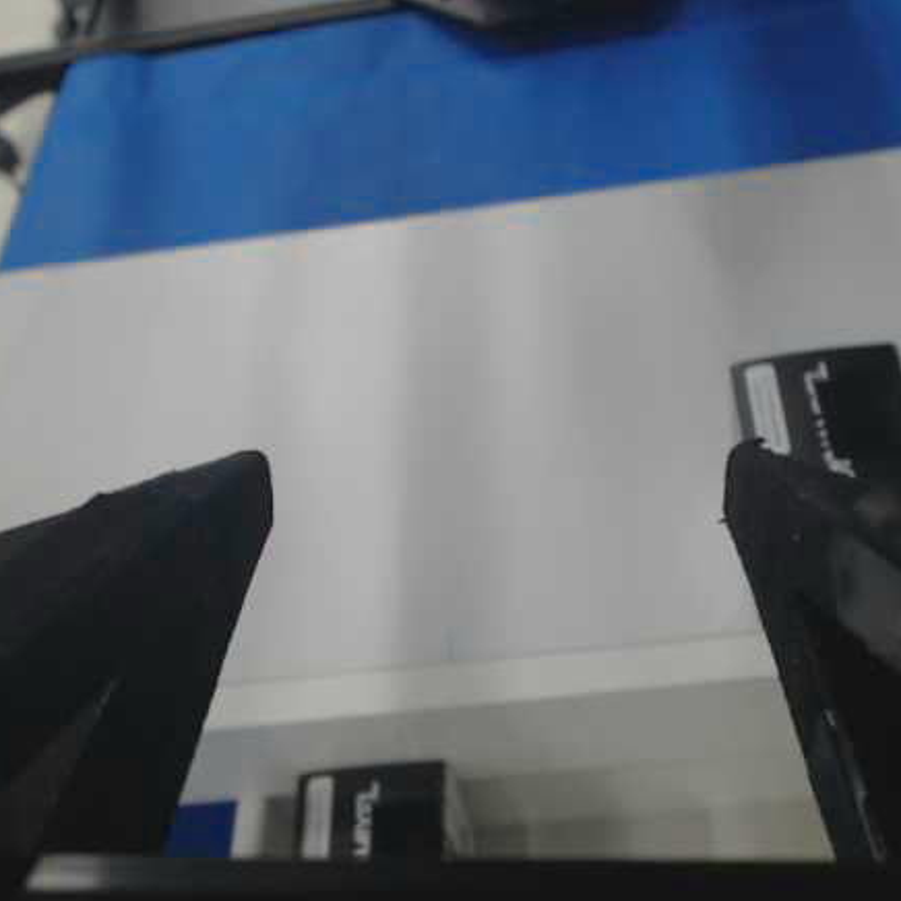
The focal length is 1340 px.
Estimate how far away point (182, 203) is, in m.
0.715
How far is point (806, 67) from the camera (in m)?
0.708
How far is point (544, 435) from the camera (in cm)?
45.3
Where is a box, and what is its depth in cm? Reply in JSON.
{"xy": [370, 811], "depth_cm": 39.4}
